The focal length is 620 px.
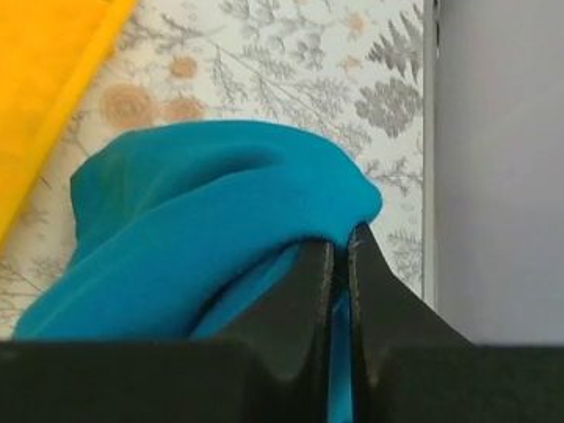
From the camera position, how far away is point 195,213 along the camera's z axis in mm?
136

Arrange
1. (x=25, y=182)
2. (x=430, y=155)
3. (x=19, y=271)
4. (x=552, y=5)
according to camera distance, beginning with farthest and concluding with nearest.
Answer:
(x=430, y=155) → (x=552, y=5) → (x=19, y=271) → (x=25, y=182)

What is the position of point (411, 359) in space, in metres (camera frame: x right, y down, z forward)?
(0.007, 0.008, 0.034)

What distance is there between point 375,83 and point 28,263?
30.6cm

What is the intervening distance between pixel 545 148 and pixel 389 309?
379mm

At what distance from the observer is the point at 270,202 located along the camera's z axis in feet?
0.443

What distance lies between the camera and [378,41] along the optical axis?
54.6 centimetres

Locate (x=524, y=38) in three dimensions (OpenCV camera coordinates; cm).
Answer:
(19.5, -13.9, 46.9)

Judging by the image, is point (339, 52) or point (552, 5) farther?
point (339, 52)

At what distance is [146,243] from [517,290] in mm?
356

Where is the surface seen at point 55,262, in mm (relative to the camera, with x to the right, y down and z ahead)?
(-144, 32, 415)

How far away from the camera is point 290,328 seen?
0.278 feet

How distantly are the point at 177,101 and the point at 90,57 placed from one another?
0.088 meters

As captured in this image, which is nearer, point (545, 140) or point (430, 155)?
point (545, 140)

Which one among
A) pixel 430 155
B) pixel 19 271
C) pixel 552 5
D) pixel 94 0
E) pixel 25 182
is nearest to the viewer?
pixel 25 182

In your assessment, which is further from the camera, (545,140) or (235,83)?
(235,83)

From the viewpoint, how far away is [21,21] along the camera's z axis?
45.3cm

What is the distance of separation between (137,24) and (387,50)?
218 mm

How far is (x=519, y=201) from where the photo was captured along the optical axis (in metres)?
0.443

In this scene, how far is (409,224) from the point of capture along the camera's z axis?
499 mm

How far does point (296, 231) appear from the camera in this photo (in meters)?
0.130

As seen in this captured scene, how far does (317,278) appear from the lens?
106 mm

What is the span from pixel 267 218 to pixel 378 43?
1.480ft
